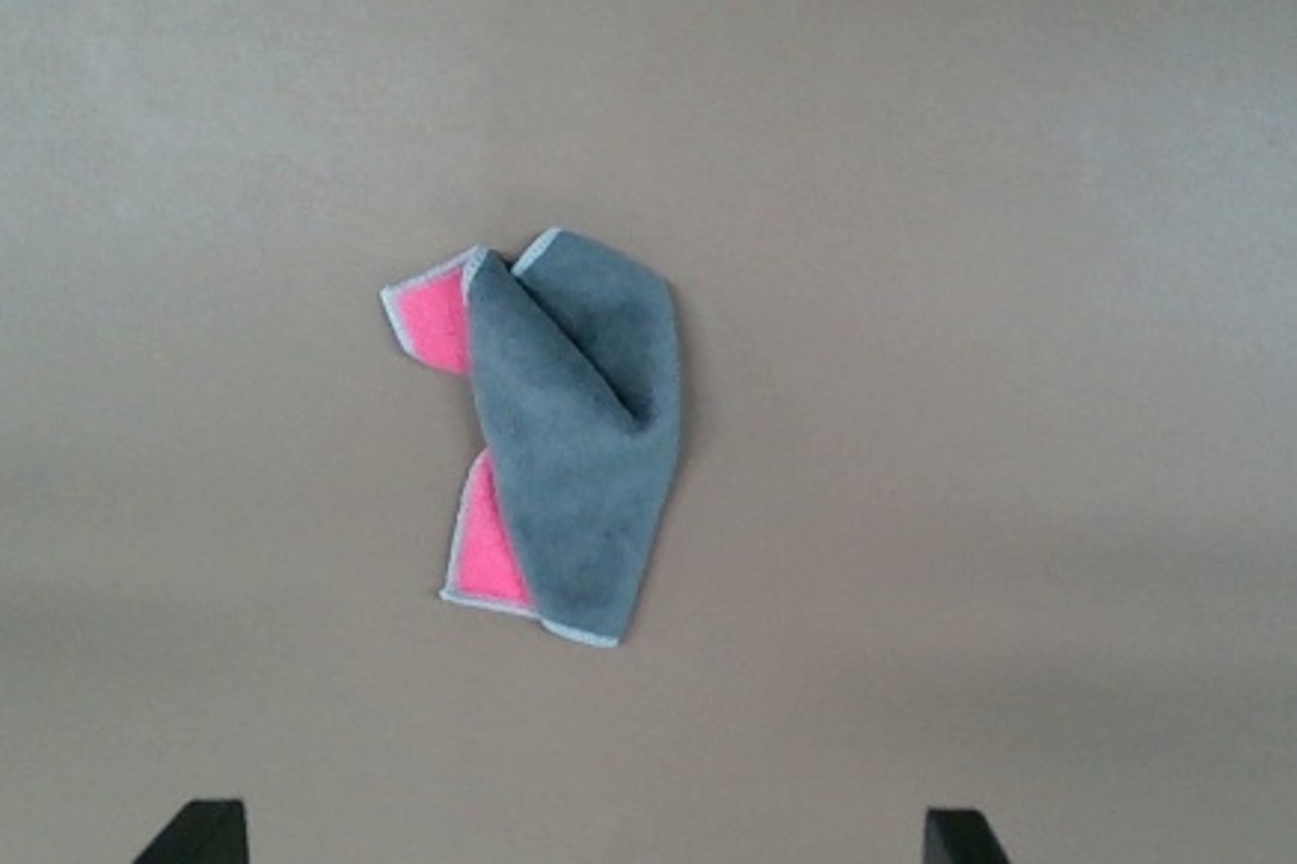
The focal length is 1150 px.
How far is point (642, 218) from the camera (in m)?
0.57
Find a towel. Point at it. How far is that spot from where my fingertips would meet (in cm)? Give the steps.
Where the fingertips would meet: pixel (596, 832), depth ~ 16.4 cm
Towel: pixel (553, 443), depth ~ 55.8 cm
Forward = object depth - fingertip depth = 55.8 - 16.4 = 39.4 cm
Right of the fingertips ~ -4.7 cm
Down from the fingertips ~ -4.5 cm
Straight-line distance = sqrt(forward**2 + right**2 + down**2) = sqrt(39.4**2 + (-4.7)**2 + (-4.5)**2) = 39.9 cm
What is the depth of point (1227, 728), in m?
0.60
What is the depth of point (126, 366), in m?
0.58
